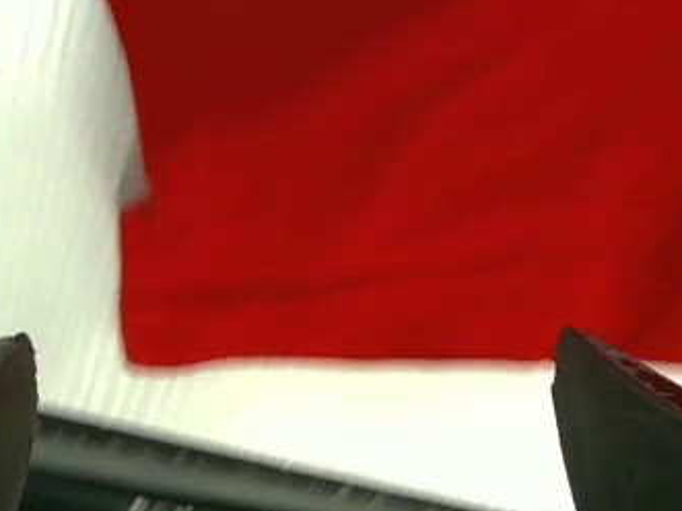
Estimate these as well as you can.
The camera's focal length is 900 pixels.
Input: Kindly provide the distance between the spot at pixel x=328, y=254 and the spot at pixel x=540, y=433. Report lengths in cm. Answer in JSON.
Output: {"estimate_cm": 9.4}
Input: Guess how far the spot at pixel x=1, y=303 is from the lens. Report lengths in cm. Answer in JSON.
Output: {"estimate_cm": 23.0}
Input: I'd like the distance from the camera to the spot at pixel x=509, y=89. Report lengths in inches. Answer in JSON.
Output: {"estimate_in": 8.3}
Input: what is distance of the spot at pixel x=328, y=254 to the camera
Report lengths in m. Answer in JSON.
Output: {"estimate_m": 0.228}
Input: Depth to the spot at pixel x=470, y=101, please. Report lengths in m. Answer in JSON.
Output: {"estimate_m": 0.211}
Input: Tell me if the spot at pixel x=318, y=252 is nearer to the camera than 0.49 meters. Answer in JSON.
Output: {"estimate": true}
